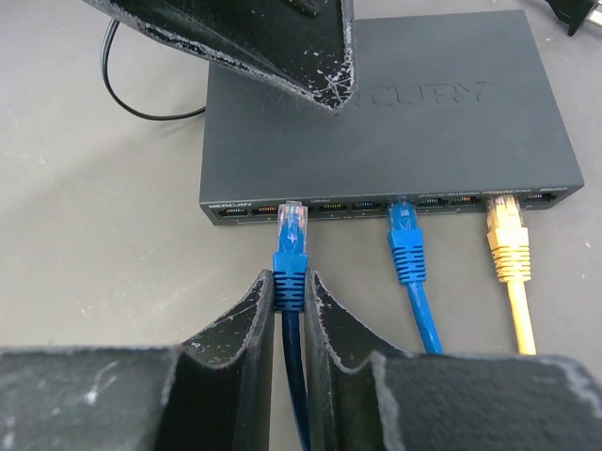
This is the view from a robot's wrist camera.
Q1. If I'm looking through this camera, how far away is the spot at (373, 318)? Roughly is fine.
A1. 158 mm

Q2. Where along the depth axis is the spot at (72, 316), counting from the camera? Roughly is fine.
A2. 166 mm

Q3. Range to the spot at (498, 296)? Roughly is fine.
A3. 159 mm

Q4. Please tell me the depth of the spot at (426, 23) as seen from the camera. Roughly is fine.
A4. 181 mm

